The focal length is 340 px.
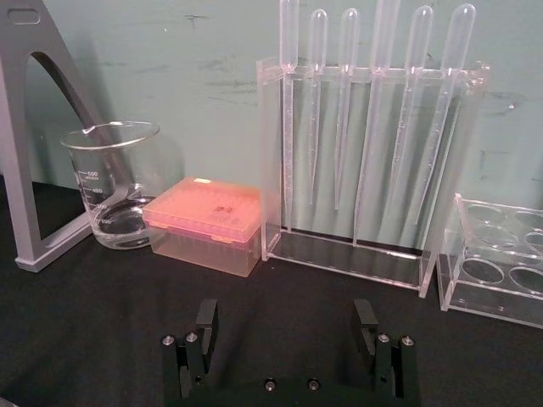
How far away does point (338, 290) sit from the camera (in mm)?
299

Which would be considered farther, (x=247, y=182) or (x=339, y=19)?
(x=247, y=182)

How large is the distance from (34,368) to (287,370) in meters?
0.179

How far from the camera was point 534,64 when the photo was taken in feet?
0.807

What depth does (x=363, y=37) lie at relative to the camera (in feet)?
0.902

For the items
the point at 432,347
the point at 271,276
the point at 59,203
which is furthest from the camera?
the point at 59,203

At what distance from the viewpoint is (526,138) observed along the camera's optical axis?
10.63 inches

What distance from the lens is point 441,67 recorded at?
9.78 inches

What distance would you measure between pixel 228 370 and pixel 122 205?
0.195 m

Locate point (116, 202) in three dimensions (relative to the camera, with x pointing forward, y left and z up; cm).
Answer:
(33.2, 15.2, 0.1)

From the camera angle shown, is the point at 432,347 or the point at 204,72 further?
the point at 204,72

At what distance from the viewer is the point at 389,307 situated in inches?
11.00

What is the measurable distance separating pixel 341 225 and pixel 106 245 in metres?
0.255

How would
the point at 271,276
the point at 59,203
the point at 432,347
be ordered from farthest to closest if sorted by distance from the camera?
the point at 59,203 → the point at 271,276 → the point at 432,347

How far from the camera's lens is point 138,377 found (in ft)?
0.747

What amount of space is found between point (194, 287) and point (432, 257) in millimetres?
213

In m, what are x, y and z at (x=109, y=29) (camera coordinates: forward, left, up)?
(0.354, 0.172, 0.187)

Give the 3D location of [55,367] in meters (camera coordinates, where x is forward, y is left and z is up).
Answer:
(0.235, 0.152, -0.117)

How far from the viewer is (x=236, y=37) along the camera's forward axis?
1.025 ft

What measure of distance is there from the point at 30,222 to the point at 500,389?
0.404 m

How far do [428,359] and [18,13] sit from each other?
1.394 ft

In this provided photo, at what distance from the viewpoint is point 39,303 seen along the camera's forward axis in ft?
0.953

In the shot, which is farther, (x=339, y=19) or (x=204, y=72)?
(x=204, y=72)
